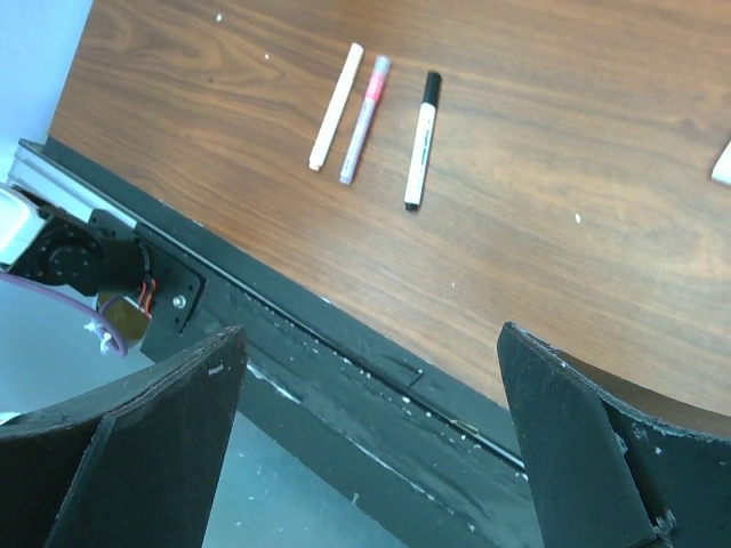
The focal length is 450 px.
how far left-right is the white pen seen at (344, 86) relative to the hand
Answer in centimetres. That's 2.8 cm left.
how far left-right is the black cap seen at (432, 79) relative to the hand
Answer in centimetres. That's 5.2 cm right.
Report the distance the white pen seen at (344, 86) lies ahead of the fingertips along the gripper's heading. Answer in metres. Looks like 0.333 m.
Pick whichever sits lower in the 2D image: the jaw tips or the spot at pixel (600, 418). In the 2D image, the spot at pixel (600, 418) appears lower than the jaw tips.
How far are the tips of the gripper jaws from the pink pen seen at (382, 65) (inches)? My estimate: 13.3 in.
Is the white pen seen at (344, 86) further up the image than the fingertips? Yes.
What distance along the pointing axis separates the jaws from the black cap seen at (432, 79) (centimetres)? Roughly 30.6 cm ahead of the tips.
